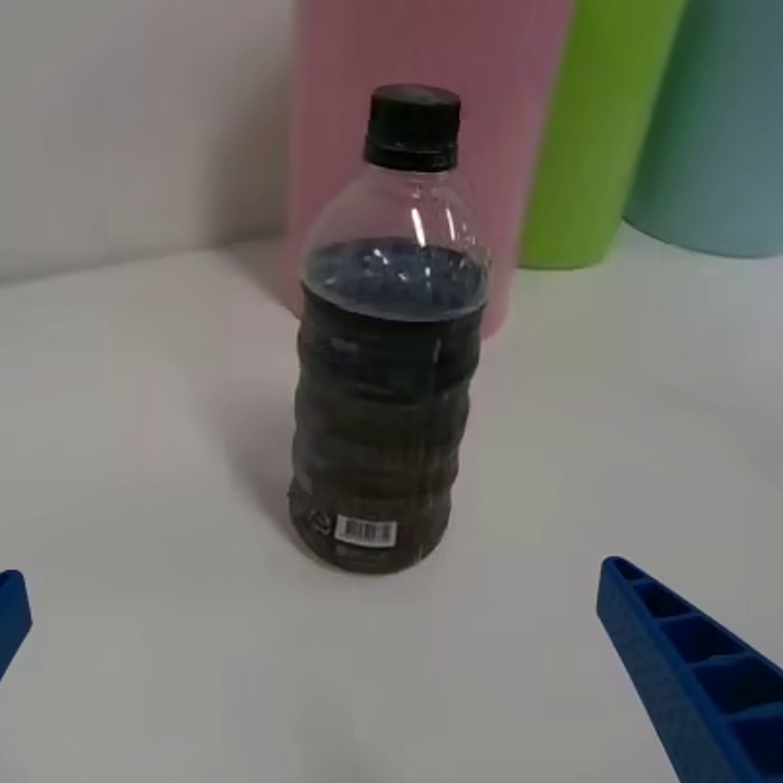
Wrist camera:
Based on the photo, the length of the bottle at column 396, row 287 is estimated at 19 centimetres.
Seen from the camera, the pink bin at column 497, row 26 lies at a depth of 37 centimetres.
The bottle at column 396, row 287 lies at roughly 26 centimetres from the camera.
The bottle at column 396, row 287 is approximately 7 centimetres in width.
